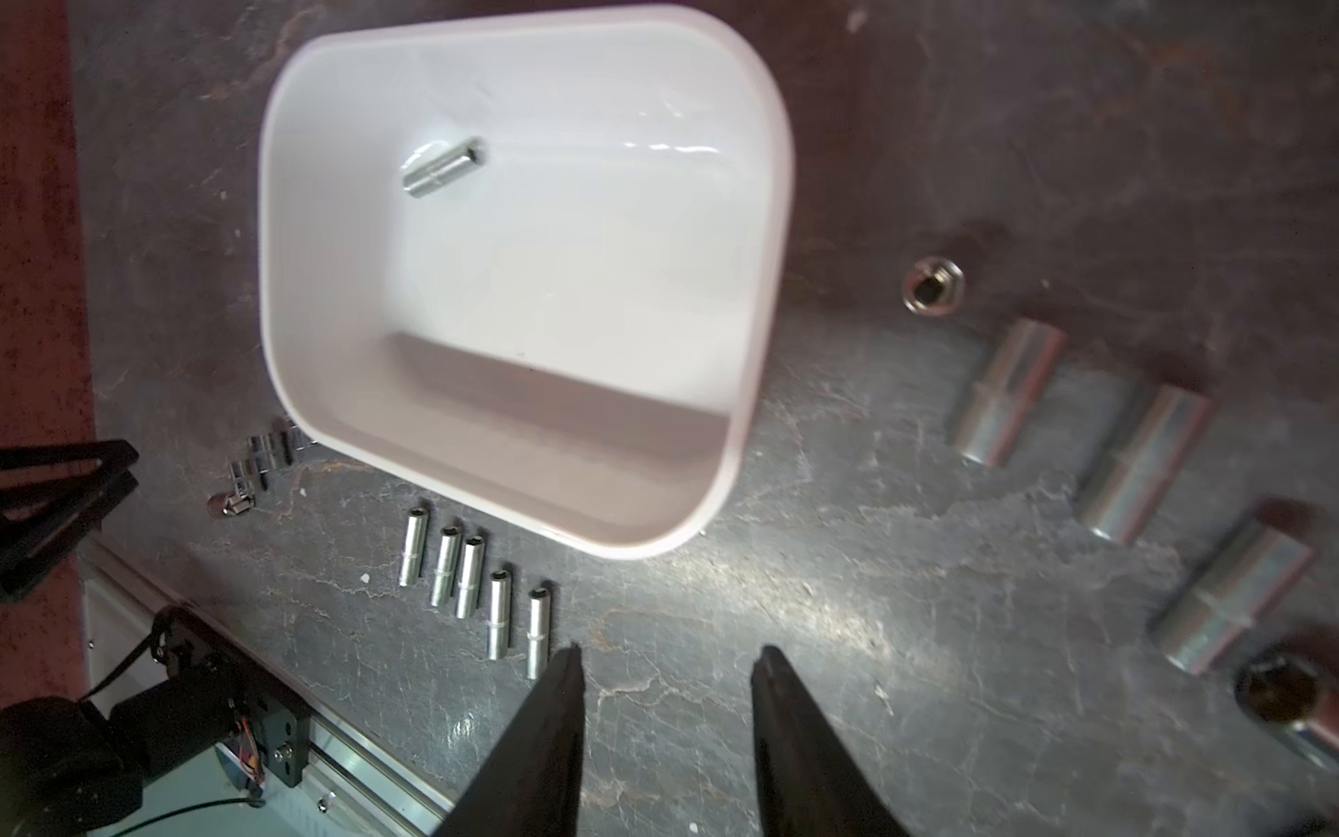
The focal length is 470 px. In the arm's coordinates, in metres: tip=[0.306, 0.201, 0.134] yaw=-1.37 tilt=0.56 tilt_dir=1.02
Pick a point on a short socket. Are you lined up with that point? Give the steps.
Short socket: pixel (499, 582)
Where the gripper would land: (781, 512)
Offset right in the image: about -0.153 m
Offset up in the image: about -0.055 m
Image right, in the arm's axes = (cos(yaw), sin(yaw)) = (cos(-1.37), sin(-1.37)) = (0.199, -0.980)
Image up, in the arm's axes = (-sin(yaw), cos(yaw)) = (0.980, 0.199)
Move = offset right * image right + offset up * image up = -0.153 * (0.199, -0.980) + (-0.055) * (0.980, 0.199) = (-0.084, 0.139) m
Goal = tip + move = (0.306, 0.201) + (-0.084, 0.139) = (0.222, 0.340) m
Distance to move = sqrt((-0.084)^2 + 0.139^2) = 0.162 m
Lined up (within 0.02 m)? 0.162 >= 0.02, so no
